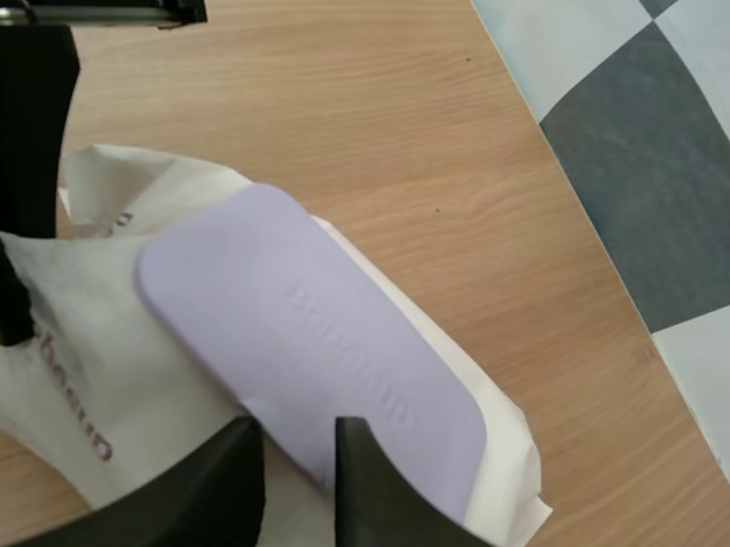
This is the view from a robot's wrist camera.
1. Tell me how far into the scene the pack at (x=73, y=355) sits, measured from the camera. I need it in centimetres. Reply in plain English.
Approximately 12.8 centimeters.
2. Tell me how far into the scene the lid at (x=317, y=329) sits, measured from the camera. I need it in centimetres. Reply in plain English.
Approximately 14.0 centimeters.
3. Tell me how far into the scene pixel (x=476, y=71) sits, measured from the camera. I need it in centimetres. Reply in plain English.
Approximately 35.3 centimeters.
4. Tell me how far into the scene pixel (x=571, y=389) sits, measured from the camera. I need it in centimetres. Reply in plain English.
Approximately 27.8 centimeters.
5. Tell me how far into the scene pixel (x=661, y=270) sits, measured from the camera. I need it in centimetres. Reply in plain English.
Approximately 30.6 centimeters.
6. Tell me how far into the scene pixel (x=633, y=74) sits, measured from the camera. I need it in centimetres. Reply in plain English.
Approximately 30.1 centimeters.
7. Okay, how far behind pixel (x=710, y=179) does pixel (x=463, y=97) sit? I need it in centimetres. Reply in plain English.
Pixel (x=463, y=97) sits 6.0 centimeters further back.
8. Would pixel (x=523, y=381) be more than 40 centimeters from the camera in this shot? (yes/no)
No
